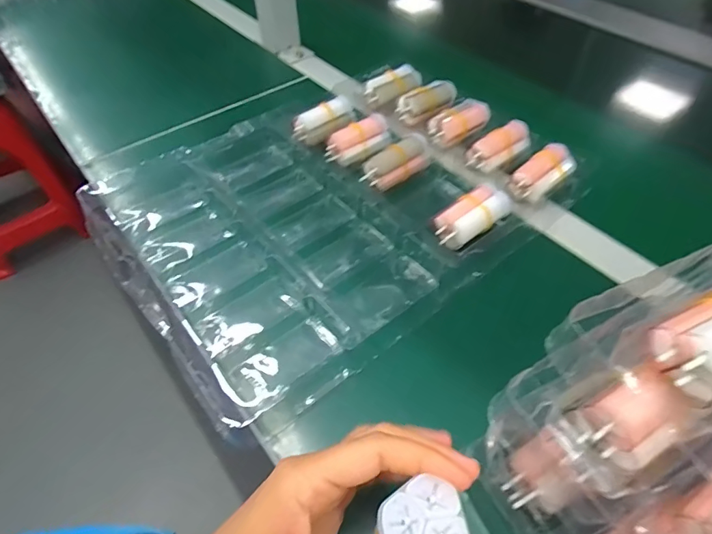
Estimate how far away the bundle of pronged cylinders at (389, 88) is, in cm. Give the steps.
Opposite edges: (366, 98), (418, 71)
Real span ≈ 6.8 cm
Span in the image = √((418 - 366)² + (98 - 71)²) = 59 px
Focal length ≈ 440 px
Distance = focal length · real span / span in the image = 440 · 6.8 / 59 = 50.7 cm
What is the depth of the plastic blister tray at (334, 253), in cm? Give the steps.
Opposite edges: (221, 434), (519, 216)
Real span ≈ 34.5 cm
Span in the image = √((519 - 221)² + (434 - 216)²) = 369 px
Distance = focal length · real span / span in the image = 440 · 34.5 / 369 = 41.1 cm
